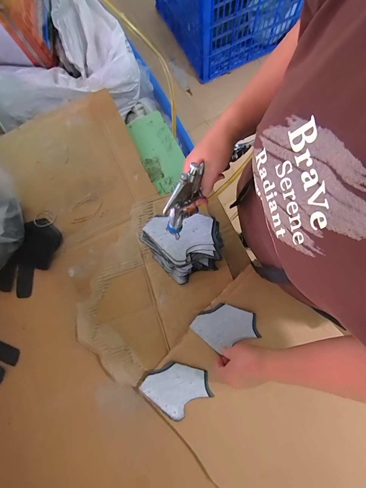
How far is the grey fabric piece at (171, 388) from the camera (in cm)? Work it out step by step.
Opposite edges: (156, 407), (205, 370)
Real size ≈ 12.6 cm
Size in pixels = √((205 - 156)² + (407 - 370)²) = 61 px
Focal length ≈ 250 px
Depth = focal length × real size / size in pixels = 250 × 12.6 / 61 = 51.6 cm
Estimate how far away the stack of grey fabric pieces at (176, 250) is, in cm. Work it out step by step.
Opposite edges: (141, 241), (222, 241)
Real size ≈ 17.4 cm
Size in pixels = 222 - 141 = 81 px
Depth = focal length × real size / size in pixels = 250 × 17.4 / 81 = 53.7 cm
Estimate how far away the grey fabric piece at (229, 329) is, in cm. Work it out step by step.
Opposite edges: (199, 337), (255, 313)
Real size ≈ 12.8 cm
Size in pixels = √((255 - 199)² + (337 - 313)²) = 61 px
Depth = focal length × real size / size in pixels = 250 × 12.8 / 61 = 52.5 cm
